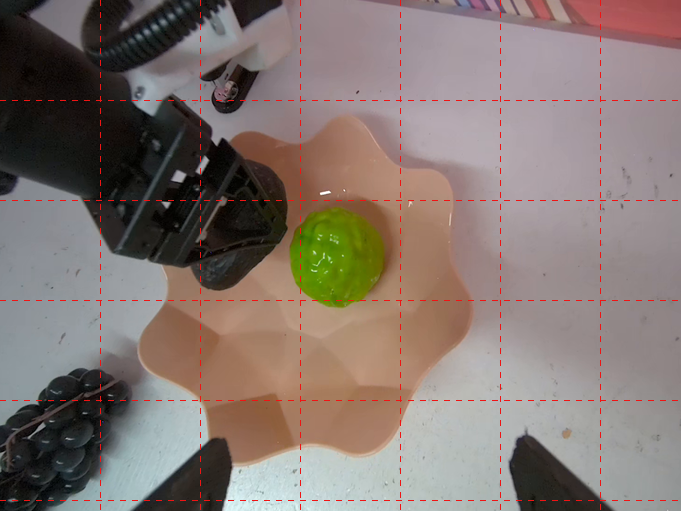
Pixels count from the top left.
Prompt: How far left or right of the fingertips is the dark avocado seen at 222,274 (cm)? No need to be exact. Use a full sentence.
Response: I need to move sideways to line up with the dark avocado seen at 222,274, and the move is 11 cm to the left.

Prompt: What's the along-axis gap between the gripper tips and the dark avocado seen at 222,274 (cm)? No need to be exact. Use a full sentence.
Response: The remaining forward travel before the fingers are even with the dark avocado seen at 222,274 is 14 cm.

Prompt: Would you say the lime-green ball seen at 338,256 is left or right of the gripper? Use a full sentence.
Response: In this image, the lime-green ball seen at 338,256 sits on the gripper's left.

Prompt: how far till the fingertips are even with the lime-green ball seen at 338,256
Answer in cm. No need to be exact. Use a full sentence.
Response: Moving straight along its axis, the tool tip reaches the level of the lime-green ball seen at 338,256 after 14 cm.

